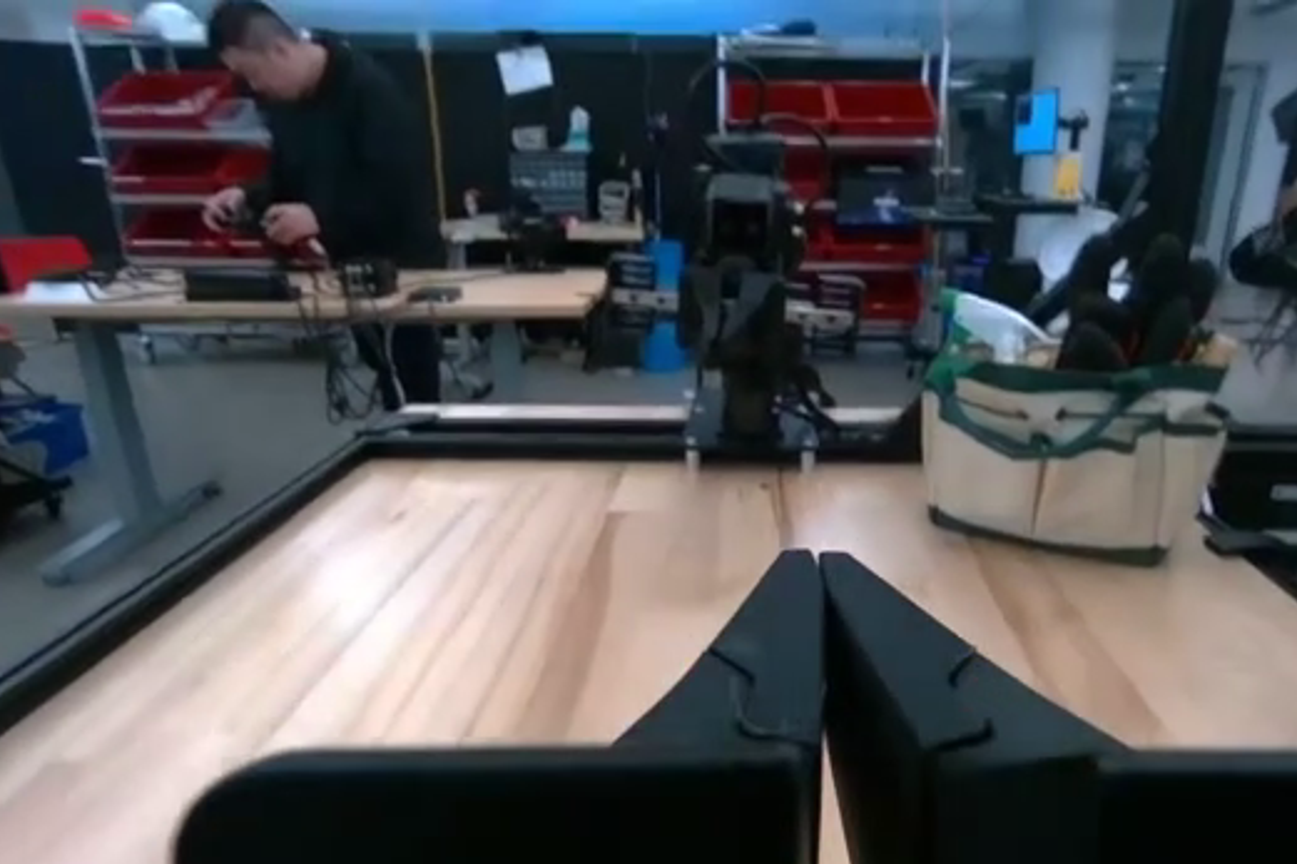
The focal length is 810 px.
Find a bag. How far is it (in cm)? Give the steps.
Position in the image: (1069, 451)
Edge pixels: (924, 450), (1221, 450)
Size in the image = 1221 − 924 = 297 px
Actual size ≈ 19.8 cm
Distance = focal length × actual size ÷ size in the image = 810 × 19.8 ÷ 297 = 54.0 cm
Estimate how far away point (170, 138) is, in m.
4.29
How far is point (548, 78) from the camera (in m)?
4.56
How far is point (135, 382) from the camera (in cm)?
404.1
